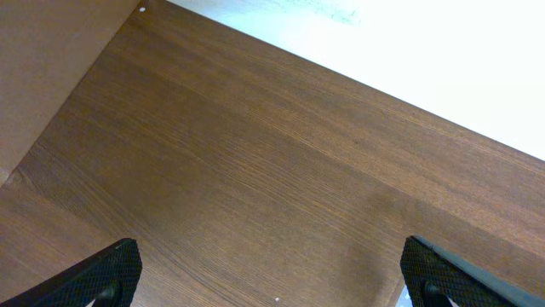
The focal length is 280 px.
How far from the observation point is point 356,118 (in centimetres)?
47.4

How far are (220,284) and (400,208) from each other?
29.9 centimetres

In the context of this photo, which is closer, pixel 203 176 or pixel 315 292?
pixel 315 292

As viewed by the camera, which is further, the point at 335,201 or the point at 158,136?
the point at 158,136

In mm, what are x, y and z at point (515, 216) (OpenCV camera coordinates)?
(376, 96, 425)

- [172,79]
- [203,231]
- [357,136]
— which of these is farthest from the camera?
[172,79]

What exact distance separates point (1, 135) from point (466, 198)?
0.738 meters

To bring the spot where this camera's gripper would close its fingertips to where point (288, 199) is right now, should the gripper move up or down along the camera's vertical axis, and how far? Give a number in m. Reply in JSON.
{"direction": "down", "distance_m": 0.038}

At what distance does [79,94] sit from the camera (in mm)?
501

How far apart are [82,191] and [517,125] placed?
2.271ft

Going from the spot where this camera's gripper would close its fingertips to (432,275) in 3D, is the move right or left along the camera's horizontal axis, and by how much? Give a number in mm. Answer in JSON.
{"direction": "right", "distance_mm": 46}

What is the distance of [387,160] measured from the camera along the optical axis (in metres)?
0.454

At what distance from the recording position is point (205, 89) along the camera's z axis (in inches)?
19.55

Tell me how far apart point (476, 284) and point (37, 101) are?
602 mm

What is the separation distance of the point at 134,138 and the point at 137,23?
240mm

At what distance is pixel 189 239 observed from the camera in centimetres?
42.8

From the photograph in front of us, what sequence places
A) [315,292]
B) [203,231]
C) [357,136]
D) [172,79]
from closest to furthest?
1. [315,292]
2. [203,231]
3. [357,136]
4. [172,79]

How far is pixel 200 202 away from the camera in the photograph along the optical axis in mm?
443

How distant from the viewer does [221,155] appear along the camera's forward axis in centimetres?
46.3

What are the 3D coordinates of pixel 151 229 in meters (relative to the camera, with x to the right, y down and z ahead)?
(-0.193, 0.119, 0.434)

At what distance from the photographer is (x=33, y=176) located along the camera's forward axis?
462 millimetres

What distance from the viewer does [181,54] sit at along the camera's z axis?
518mm

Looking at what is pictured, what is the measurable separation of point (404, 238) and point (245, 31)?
45.6cm

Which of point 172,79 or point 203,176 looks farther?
point 172,79

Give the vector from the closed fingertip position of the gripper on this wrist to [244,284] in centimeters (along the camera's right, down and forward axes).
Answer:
(-4.2, 15.9, 31.4)

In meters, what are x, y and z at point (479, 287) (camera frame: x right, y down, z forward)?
(0.046, 0.030, 0.061)

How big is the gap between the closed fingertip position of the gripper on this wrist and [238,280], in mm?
355
